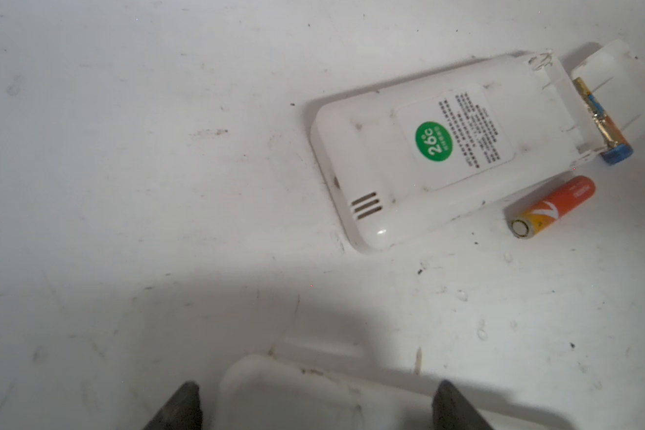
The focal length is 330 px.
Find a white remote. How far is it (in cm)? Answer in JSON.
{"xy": [442, 150], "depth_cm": 12.1}
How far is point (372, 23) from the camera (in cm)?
15.2
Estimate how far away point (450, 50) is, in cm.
15.8
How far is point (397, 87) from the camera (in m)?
0.126
